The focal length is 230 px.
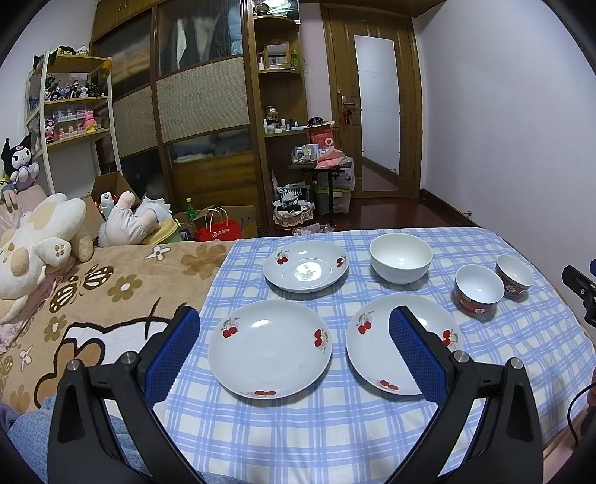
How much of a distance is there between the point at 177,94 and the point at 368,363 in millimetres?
1704

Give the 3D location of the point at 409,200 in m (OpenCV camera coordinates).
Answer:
(1.172, -0.429, 2.127)

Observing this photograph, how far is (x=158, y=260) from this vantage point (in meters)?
0.60

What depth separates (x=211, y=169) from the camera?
1502 millimetres

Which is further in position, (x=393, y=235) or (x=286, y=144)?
(x=286, y=144)

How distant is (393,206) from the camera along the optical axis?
2.01 metres

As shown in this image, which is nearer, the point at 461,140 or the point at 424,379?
the point at 424,379

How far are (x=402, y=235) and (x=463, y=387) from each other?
48.2 cm

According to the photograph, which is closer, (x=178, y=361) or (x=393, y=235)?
(x=178, y=361)

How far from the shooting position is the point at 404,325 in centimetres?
8.9

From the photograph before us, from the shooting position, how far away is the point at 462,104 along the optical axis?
119.5 centimetres

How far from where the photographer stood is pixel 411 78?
1570 millimetres

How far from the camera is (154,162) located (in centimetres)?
146.1

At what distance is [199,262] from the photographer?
57.9 cm

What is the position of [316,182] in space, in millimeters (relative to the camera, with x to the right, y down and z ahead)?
(174, -482, 1788)

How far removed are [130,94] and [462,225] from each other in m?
2.82

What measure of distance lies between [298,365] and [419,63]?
8.411ft
